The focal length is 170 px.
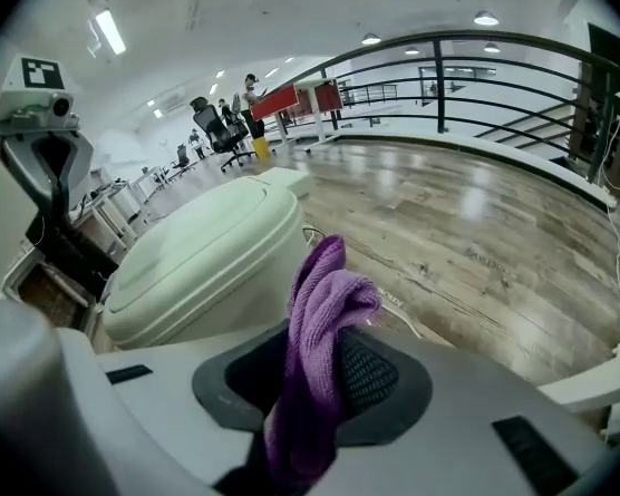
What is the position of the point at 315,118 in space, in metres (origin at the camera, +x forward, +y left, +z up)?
(1.640, -0.052, 1.494)

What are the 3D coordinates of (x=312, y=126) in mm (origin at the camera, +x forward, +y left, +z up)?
(2581, -42, 2163)

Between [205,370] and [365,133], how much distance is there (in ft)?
7.31

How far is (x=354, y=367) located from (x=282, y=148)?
2898mm

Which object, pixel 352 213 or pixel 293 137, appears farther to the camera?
pixel 293 137

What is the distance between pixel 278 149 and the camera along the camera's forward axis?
2463mm

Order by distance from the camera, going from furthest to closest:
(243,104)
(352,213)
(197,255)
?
(243,104), (352,213), (197,255)

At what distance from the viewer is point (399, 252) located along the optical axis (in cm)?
54.9

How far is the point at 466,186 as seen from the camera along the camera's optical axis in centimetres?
68.0

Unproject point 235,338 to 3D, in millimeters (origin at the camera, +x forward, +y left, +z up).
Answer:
(77, 38, -47)

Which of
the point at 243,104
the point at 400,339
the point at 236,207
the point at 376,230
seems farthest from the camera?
the point at 243,104

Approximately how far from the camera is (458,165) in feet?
2.77

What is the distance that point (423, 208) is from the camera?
661 mm

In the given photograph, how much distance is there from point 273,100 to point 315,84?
504 millimetres

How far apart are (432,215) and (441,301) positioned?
40.2 cm

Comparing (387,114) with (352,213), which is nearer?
(352,213)

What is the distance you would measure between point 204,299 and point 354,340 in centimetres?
12.1

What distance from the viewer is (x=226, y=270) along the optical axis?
0.13 meters

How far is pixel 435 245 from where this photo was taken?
1.697 ft

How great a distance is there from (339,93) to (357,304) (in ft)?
7.56

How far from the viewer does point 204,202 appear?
0.703 feet

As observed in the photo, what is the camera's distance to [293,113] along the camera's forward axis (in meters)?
2.07

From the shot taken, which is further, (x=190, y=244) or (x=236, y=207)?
(x=236, y=207)
